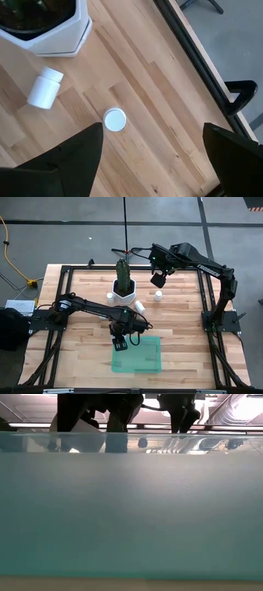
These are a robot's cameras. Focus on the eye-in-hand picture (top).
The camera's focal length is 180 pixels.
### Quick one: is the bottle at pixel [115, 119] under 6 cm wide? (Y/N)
Y

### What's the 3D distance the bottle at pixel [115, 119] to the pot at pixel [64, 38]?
14.5 cm

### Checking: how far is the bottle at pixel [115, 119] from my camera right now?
29.6 cm

